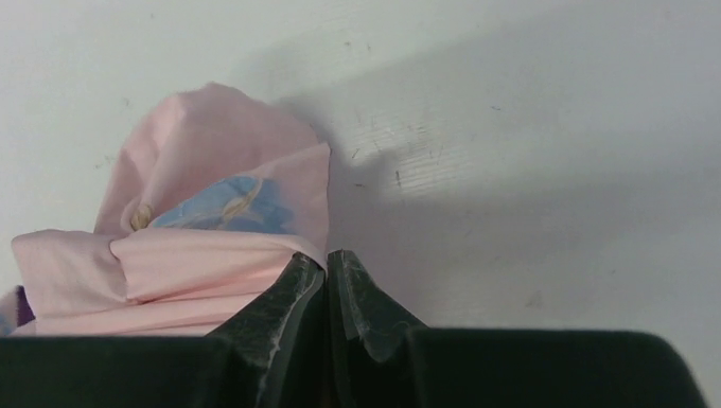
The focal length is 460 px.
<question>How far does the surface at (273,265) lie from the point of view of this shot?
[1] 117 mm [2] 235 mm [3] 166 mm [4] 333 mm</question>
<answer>[3]</answer>
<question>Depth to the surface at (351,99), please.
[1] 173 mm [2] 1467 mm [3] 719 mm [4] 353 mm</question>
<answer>[4]</answer>
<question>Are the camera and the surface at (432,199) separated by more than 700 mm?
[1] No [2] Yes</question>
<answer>[1]</answer>
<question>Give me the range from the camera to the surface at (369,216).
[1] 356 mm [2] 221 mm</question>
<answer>[1]</answer>
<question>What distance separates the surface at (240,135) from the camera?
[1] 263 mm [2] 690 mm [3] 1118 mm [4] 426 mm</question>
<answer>[1]</answer>
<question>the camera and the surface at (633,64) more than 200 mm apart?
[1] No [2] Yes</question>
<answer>[2]</answer>
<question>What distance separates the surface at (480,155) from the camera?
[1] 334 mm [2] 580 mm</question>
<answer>[1]</answer>
